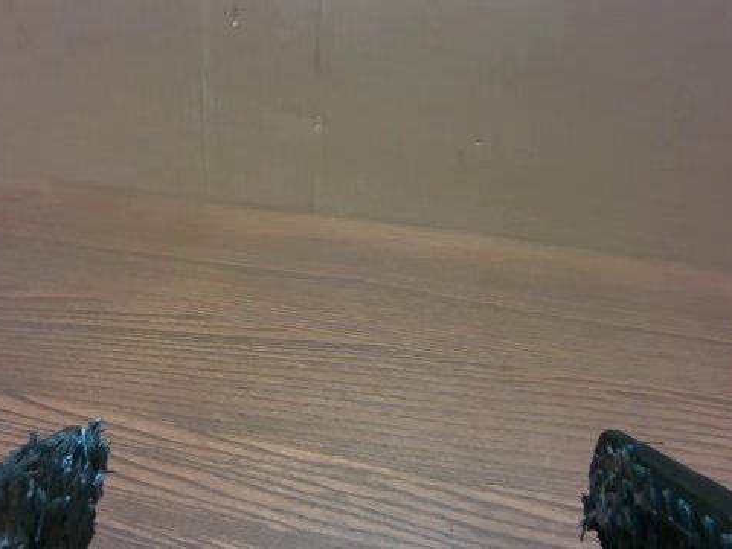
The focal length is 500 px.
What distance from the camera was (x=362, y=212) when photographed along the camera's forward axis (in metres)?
0.636

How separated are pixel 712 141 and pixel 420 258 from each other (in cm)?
33.4

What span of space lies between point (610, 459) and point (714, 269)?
0.610 metres

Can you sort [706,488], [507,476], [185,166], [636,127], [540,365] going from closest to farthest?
[706,488] → [507,476] → [540,365] → [636,127] → [185,166]

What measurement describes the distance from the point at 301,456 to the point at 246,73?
458mm

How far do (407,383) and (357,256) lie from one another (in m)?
0.205

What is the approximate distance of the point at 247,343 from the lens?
1.318 ft

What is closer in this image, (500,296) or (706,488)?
(706,488)

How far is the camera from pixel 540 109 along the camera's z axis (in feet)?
1.791

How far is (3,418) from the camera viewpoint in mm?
315

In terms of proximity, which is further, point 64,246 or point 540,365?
point 64,246

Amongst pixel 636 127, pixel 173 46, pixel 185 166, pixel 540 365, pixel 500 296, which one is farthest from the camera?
pixel 185 166

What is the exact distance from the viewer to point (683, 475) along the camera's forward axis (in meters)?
0.075

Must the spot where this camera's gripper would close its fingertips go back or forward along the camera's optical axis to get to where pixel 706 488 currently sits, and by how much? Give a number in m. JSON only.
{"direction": "back", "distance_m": 0.024}

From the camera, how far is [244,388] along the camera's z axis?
357 mm

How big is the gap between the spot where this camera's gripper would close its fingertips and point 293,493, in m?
0.215

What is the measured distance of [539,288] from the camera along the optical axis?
20.19 inches

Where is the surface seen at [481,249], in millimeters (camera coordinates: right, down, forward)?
(134, -30, 583)

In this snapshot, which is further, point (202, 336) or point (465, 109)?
point (465, 109)

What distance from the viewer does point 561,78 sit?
528mm

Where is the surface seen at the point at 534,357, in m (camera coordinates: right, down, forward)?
(0.139, 0.069, 0.412)

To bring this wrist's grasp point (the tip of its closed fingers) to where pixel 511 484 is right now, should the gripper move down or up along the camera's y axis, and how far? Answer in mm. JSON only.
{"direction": "down", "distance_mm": 93}

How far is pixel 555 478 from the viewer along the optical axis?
0.308 metres

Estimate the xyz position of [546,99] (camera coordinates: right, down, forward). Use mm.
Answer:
(197, -190, 541)

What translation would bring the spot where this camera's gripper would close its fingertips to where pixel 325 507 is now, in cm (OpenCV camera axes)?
(-2.0, 9.7, 18.4)

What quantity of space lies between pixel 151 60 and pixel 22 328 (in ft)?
1.197

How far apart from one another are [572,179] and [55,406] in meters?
0.548
